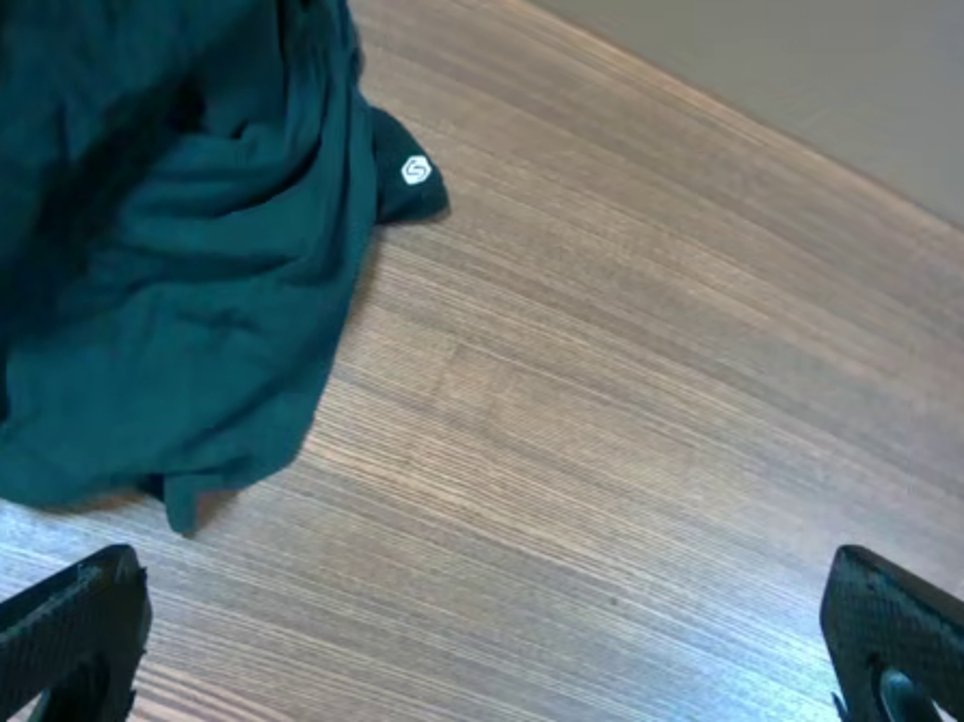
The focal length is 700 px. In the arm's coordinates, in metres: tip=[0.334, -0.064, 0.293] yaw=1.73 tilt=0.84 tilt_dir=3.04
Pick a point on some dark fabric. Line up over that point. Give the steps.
Dark fabric: pixel (104, 180)
Going straight down, the gripper lands at: (330, 584)
Error right in the picture ≈ -0.124 m
Error up in the picture ≈ 0.175 m
Picture right, in the arm's axes = (cos(yaw), sin(yaw)) = (cos(1.73), sin(1.73)) = (-0.159, 0.987)
Picture up, in the arm's axes = (-sin(yaw), cos(yaw)) = (-0.987, -0.159)
Move = error right × picture right + error up × picture up = -0.124 × (-0.159, 0.987) + 0.175 × (-0.987, -0.159) = (-0.153, -0.150) m
New position = tip + move = (0.334, -0.064) + (-0.153, -0.150) = (0.181, -0.214) m
Length of the move = √((-0.153)² + (-0.150)²) = 0.214 m
Lined up before moving (within 0.02 m)? 0.214 ≥ 0.02, so no
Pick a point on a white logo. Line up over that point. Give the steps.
White logo: pixel (416, 171)
Going straight down, the gripper lands at: (330, 584)
Error right in the picture ≈ 0.030 m
Error up in the picture ≈ 0.246 m
Picture right, in the arm's axes = (cos(yaw), sin(yaw)) = (cos(1.73), sin(1.73)) = (-0.159, 0.987)
Picture up, in the arm's axes = (-sin(yaw), cos(yaw)) = (-0.987, -0.159)
Move = error right × picture right + error up × picture up = 0.030 × (-0.159, 0.987) + 0.246 × (-0.987, -0.159) = (-0.248, -0.010) m
New position = tip + move = (0.334, -0.064) + (-0.248, -0.010) = (0.086, -0.074) m
Length of the move = √((-0.248)² + (-0.010)²) = 0.248 m
Lined up before moving (within 0.02 m)? 0.248 ≥ 0.02, so no
